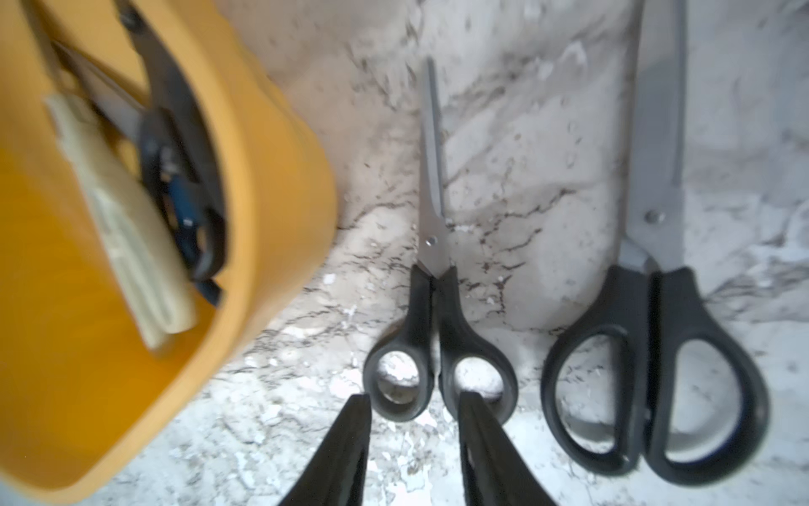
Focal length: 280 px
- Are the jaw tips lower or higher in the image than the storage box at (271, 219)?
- lower
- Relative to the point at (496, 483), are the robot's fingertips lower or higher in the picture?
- higher
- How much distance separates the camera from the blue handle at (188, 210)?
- 11.6 centimeters
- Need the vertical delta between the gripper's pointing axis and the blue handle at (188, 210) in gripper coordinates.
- up 5.0 centimeters
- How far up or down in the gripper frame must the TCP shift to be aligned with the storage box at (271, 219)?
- up 6.4 centimeters
